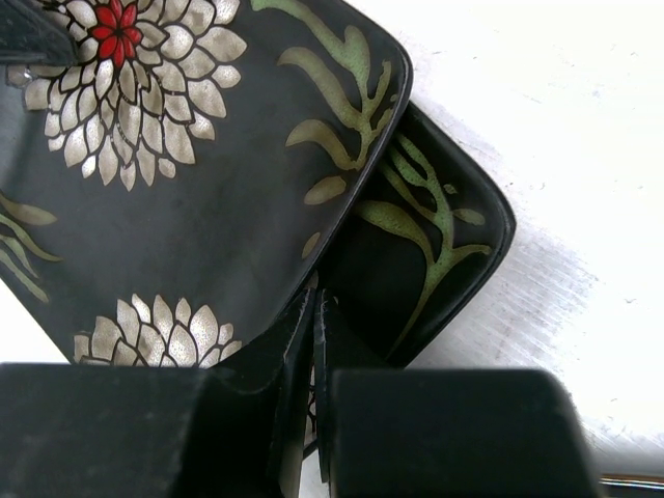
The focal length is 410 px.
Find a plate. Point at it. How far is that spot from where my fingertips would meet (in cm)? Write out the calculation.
Where the fingertips would meet: at (315, 300), depth ≈ 14.9 cm
Plate: at (427, 232), depth ≈ 13.3 cm
Forward = object depth − fingertip depth = 13.3 − 14.9 = -1.6 cm
Right of the fingertips ≈ 3.7 cm
Down from the fingertips ≈ -2.4 cm
Straight-line distance = √(forward² + right² + down²) = √((-1.6)² + 3.7² + (-2.4)²) = 4.7 cm
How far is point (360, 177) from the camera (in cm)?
13.3
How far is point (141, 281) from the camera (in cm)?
19.0
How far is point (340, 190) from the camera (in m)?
0.138
